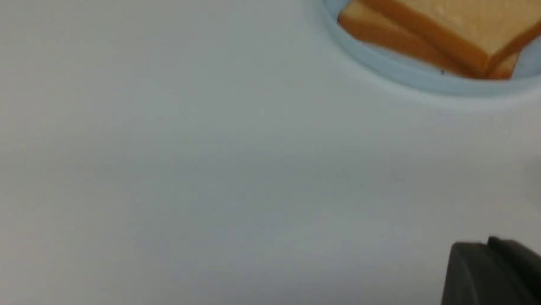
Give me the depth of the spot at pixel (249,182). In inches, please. ~10.7 in
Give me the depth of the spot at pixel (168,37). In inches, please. ~13.7 in
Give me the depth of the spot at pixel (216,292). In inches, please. ~9.0 in
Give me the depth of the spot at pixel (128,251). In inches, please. ~9.4 in
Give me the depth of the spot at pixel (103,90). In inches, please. ~12.1 in
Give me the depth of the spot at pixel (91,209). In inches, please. ~10.0 in
